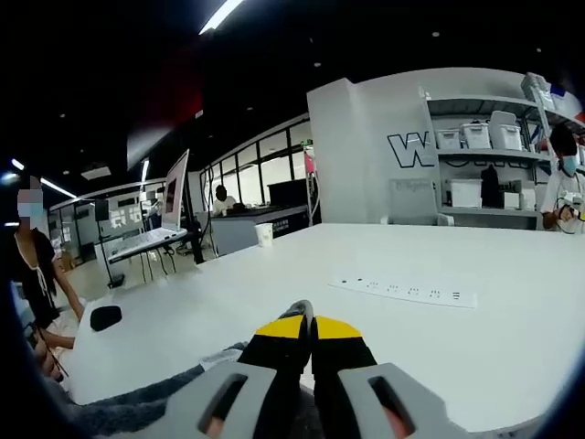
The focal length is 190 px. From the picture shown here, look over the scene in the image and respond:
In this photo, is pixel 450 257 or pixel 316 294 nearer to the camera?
pixel 316 294

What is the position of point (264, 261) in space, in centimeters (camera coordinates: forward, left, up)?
(57.3, 11.7, -9.7)

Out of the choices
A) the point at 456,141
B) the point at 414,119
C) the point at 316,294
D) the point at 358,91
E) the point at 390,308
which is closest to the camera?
the point at 390,308

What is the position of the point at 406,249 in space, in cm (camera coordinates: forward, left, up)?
(51.5, -30.6, -6.0)

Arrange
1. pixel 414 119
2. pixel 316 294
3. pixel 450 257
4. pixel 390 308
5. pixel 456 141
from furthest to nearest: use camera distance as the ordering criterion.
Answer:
pixel 414 119 > pixel 456 141 > pixel 450 257 > pixel 316 294 > pixel 390 308

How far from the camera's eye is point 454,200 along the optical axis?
148.8 cm

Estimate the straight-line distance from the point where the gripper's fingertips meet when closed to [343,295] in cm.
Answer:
22.4

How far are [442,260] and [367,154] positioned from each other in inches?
88.87

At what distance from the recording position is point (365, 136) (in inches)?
89.72

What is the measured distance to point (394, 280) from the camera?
1.158 feet

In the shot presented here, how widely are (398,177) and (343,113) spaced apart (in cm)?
113.9

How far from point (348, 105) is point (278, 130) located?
6.999 ft

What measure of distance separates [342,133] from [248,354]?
8.903 ft

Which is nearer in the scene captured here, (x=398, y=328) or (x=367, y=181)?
(x=398, y=328)

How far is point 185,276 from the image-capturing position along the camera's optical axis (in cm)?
48.1

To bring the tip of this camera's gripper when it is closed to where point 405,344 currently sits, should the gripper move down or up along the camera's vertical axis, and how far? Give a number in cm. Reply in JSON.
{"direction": "down", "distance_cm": 8.8}

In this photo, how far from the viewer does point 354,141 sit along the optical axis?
7.516 ft

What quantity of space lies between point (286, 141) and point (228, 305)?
4.07 meters

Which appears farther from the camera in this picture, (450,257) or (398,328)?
(450,257)

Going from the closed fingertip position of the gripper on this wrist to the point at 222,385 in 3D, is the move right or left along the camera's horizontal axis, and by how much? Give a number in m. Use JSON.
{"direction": "left", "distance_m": 0.040}

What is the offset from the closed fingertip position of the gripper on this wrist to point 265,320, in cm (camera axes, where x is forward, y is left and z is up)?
(15.2, 7.2, -9.0)

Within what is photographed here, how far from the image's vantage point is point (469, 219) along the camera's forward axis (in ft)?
5.63

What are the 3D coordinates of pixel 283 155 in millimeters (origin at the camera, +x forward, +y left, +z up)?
(3971, 424, 1616)

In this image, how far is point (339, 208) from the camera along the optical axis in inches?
103.72

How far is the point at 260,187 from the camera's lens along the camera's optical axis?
4622 millimetres

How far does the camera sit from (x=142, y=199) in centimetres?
476.8

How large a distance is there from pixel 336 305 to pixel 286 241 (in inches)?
19.56
